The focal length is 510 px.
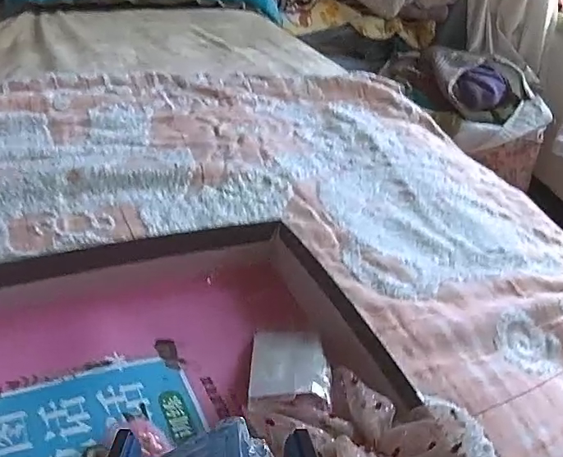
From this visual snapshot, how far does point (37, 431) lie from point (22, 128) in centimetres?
36.2

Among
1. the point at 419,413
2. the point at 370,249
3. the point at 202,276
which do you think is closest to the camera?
the point at 419,413

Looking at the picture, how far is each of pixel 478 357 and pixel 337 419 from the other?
0.16 meters

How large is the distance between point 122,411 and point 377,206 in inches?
12.64

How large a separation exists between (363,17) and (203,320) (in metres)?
1.56

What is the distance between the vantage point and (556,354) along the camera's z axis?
361 mm

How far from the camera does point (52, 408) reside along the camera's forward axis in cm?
22.9

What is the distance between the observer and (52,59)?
0.68 meters

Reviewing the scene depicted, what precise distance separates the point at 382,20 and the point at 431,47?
0.625ft

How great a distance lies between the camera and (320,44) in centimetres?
158.6

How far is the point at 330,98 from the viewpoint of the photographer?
2.257 feet

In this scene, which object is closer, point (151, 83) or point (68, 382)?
point (68, 382)

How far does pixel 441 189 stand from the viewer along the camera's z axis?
53.4 cm

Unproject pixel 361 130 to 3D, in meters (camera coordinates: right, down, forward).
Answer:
(0.100, -0.124, 0.618)

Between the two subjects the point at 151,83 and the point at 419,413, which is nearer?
the point at 419,413

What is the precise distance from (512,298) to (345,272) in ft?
0.51

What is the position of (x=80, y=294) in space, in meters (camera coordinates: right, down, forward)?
(-0.124, 0.038, 0.293)

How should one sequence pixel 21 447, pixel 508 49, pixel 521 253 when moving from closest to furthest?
pixel 21 447
pixel 521 253
pixel 508 49

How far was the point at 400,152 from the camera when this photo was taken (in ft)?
1.95

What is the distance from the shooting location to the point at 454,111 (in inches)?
56.49

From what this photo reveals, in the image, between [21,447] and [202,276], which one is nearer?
[21,447]

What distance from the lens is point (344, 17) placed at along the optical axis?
158.6cm

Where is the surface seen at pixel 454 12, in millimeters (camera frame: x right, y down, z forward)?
(646, -810, 1670)
